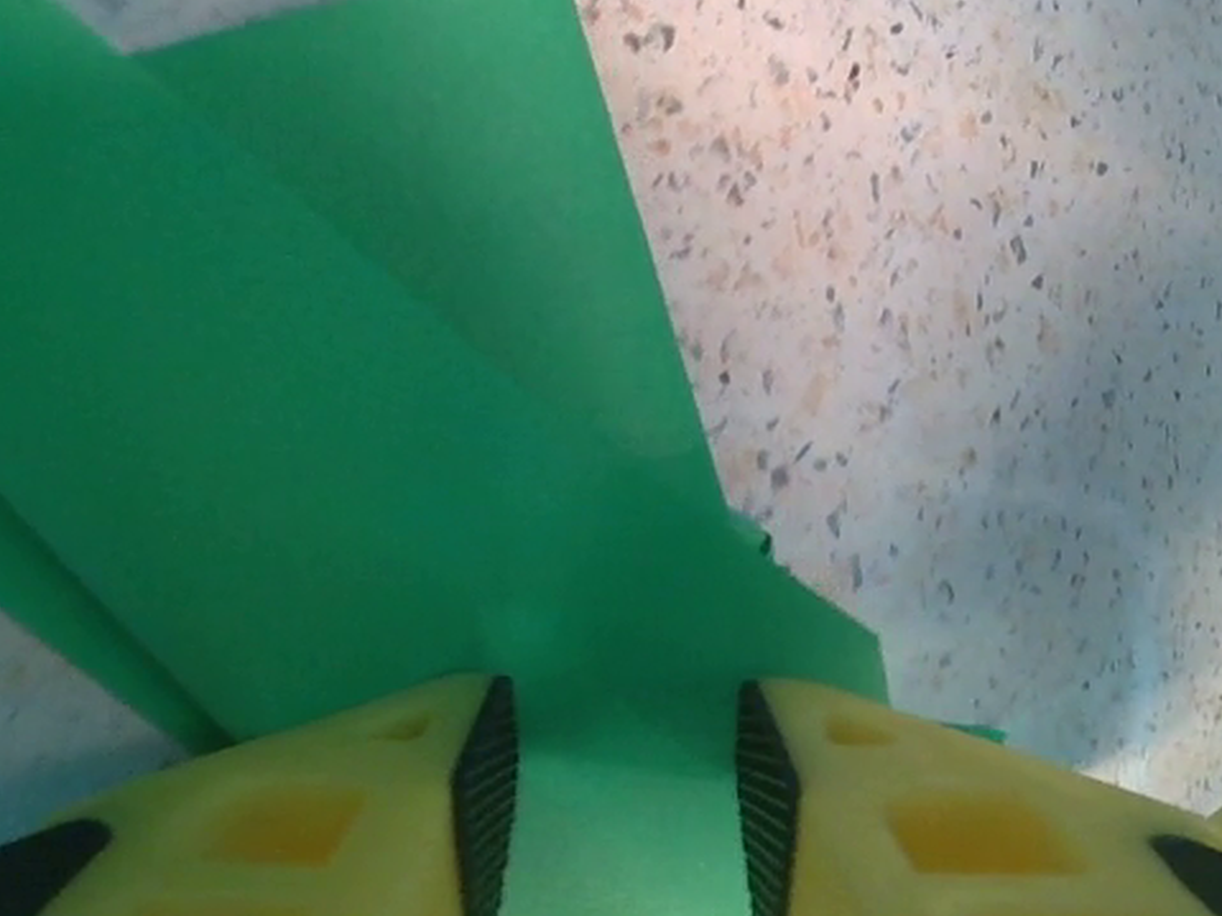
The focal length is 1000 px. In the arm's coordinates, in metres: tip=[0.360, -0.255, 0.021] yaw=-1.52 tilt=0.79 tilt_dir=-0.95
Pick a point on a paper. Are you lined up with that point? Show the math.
Paper: pixel (307, 414)
Where the gripper would land if lowered straight down: (569, 696)
Error right in the picture ~ -0.025 m
Error up in the picture ~ 0.030 m
Picture right, in the arm's axes = (cos(yaw), sin(yaw)) = (cos(-1.52), sin(-1.52)) = (0.051, -0.999)
Picture up, in the arm's axes = (-sin(yaw), cos(yaw)) = (0.999, 0.051)
Move = error right * picture right + error up * picture up = -0.025 * (0.051, -0.999) + 0.030 * (0.999, 0.051) = (0.029, 0.027) m
Goal = tip + move = (0.360, -0.255) + (0.029, 0.027) = (0.389, -0.228) m
Length of the move = sqrt(0.029**2 + 0.027**2) = 0.040 m
Lined up (within 0.02 m)? 0.040 >= 0.02, so no
